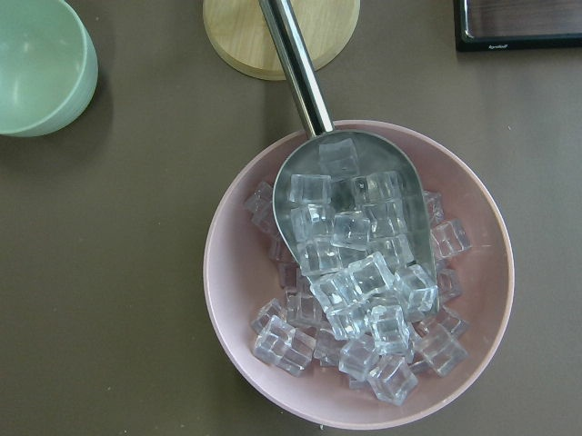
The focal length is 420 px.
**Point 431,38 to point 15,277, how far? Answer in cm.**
44.8 centimeters

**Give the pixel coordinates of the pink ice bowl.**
243,309

